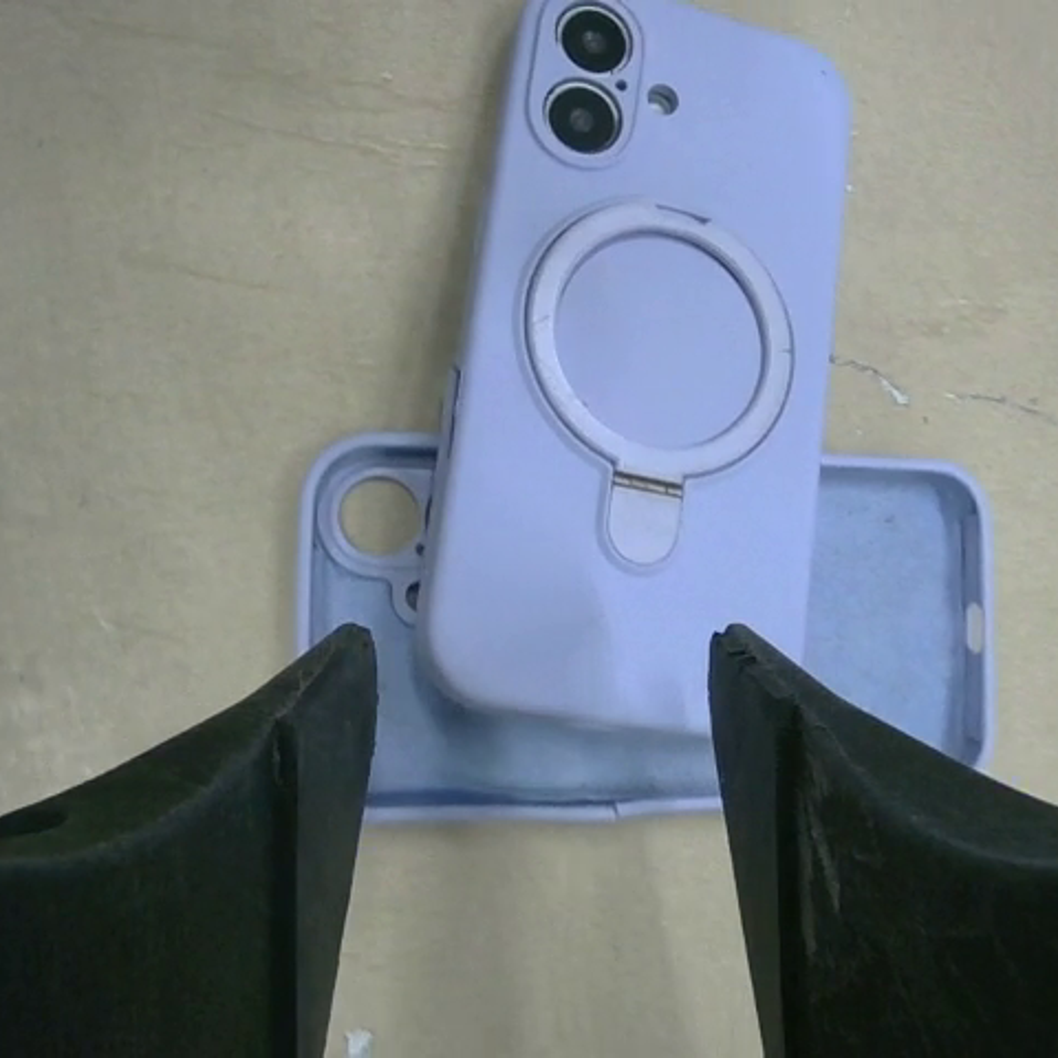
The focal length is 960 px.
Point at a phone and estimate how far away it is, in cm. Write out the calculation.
Location: (635, 402)
Opposite edges: (465, 346), (824, 382)
Span in pixels = √((824 - 465)² + (382 - 346)²) = 361 px
True span ≈ 7.4 cm
Distance from the camera = focal length · true span / span in pixels = 960 · 7.4 / 361 = 19.7 cm
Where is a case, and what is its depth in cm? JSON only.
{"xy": [468, 765], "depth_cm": 19.8}
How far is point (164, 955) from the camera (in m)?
0.067
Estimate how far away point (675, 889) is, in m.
0.210
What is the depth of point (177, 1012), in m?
0.070
